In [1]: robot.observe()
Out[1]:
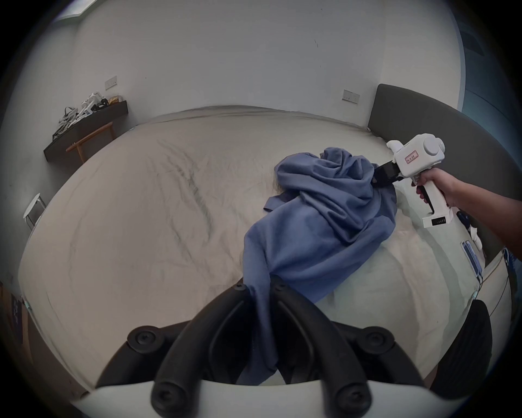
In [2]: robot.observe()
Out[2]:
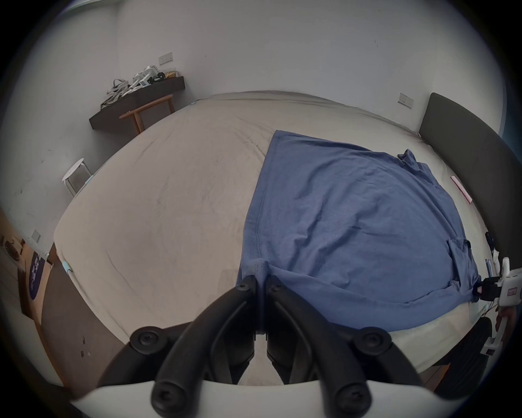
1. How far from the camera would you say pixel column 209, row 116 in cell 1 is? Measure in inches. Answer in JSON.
{"value_in": 31.2}
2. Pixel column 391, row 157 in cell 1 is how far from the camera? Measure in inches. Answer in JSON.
{"value_in": 23.7}
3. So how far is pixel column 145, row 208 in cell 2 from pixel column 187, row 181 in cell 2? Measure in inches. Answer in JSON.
{"value_in": 4.2}
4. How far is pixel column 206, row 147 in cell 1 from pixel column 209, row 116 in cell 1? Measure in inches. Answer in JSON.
{"value_in": 20.6}
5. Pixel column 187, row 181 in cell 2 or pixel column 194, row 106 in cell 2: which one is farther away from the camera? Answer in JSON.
{"value": "pixel column 194, row 106 in cell 2"}
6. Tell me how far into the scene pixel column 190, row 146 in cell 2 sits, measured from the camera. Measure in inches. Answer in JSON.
{"value_in": 16.2}
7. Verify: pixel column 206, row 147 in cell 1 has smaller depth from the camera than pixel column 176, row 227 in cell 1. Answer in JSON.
{"value": false}
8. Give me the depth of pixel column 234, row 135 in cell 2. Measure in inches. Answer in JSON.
{"value_in": 17.4}
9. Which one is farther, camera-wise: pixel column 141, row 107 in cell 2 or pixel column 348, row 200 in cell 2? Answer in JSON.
{"value": "pixel column 141, row 107 in cell 2"}
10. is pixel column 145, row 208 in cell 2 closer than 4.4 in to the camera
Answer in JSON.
{"value": false}
